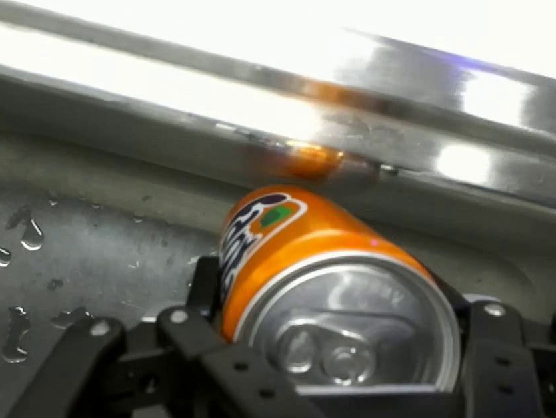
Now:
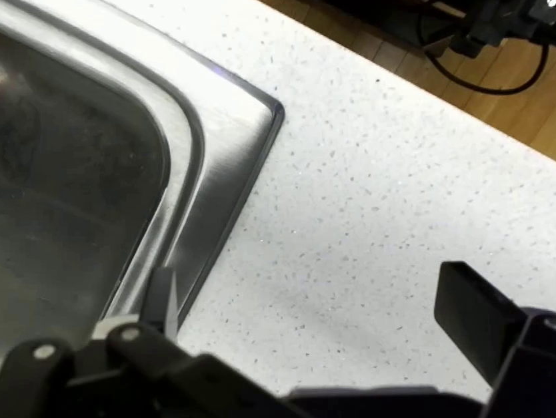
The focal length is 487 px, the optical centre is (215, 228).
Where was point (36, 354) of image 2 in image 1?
on the gripper
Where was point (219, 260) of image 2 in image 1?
out of view
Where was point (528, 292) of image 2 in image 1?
out of view
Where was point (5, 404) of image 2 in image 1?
on the gripper
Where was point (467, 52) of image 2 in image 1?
out of view
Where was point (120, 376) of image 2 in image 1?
on the gripper
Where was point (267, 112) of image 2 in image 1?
out of view
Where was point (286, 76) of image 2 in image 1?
out of view
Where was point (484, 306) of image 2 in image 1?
on the gripper
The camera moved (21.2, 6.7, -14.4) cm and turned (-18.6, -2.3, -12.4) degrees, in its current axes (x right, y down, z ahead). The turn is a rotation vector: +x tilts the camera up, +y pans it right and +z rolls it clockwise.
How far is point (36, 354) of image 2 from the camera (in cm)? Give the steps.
In image 1: it moves with the camera, so can't triangulate
Depth by eye ≈ 10.7 cm
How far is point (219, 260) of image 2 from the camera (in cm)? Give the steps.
In image 1: out of view, so can't triangulate
Depth by eye ≈ 32.3 cm
